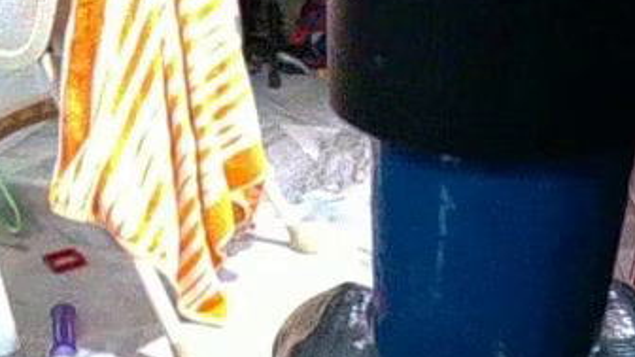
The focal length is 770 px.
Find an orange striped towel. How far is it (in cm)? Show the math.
Pixel: (165, 102)
Edges: (57, 76), (250, 82)
Size in the image = sqrt((250 - 57)**2 + (82 - 76)**2) = 193 px
Physical size ~ 32.7 cm
Distance = focal length * physical size / size in the image = 770 * 32.7 / 193 = 130.5 cm
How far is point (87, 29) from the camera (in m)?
1.161
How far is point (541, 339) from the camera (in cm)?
6.0
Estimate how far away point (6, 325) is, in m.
1.342
